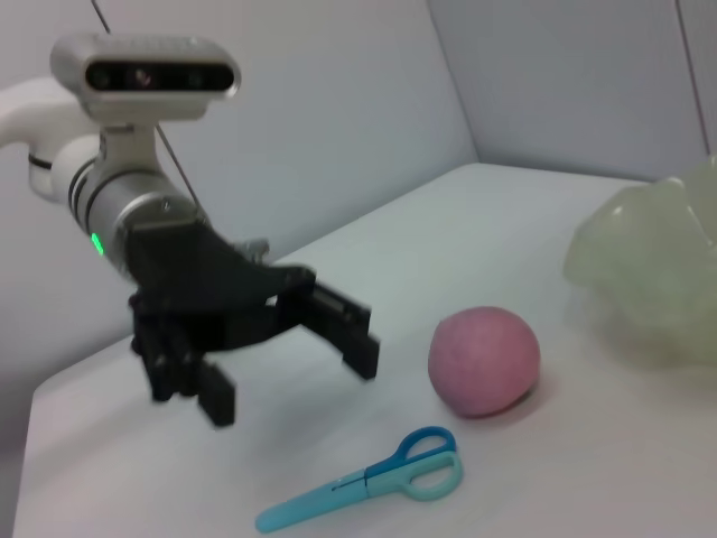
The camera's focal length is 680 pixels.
How far is the point at (46, 489) from me, looking through this camera? [cm] -> 52.8
Straight-line distance, the point at (101, 321) to the point at (440, 289)? [cm] -> 42.6
Depth reading at the point at (267, 298)? [cm] -> 34.0
At what distance from the camera does the point at (101, 321) appear? [cm] -> 79.0
Is it the point at (250, 379) or the point at (350, 330) that's farther from the camera? -> point at (250, 379)
Checking: how far is the point at (46, 489) from the point at (350, 330)? [cm] -> 33.2
